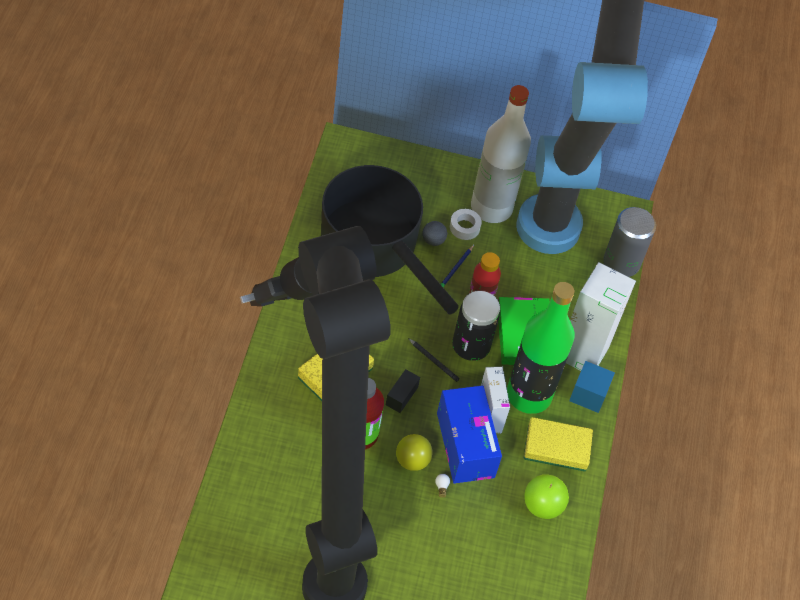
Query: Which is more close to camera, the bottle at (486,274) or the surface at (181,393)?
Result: the bottle at (486,274)
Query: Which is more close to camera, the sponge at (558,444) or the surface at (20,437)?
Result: the sponge at (558,444)
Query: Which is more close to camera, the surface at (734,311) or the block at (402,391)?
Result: the block at (402,391)
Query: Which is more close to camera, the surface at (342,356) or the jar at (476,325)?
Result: the surface at (342,356)
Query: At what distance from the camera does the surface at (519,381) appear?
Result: 2.34 m
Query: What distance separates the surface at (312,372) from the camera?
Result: 2.37 m
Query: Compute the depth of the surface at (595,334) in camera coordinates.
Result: 2.36 m
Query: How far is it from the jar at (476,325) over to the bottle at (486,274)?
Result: 0.11 m
